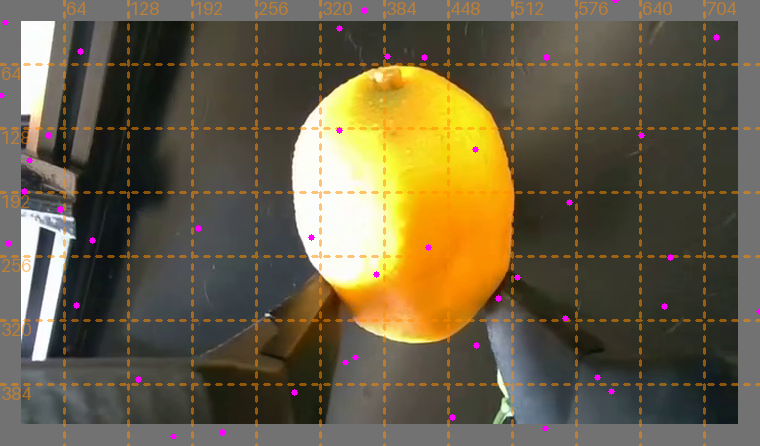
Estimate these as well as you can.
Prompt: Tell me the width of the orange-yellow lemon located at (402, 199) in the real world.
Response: roughly 2.1 inches

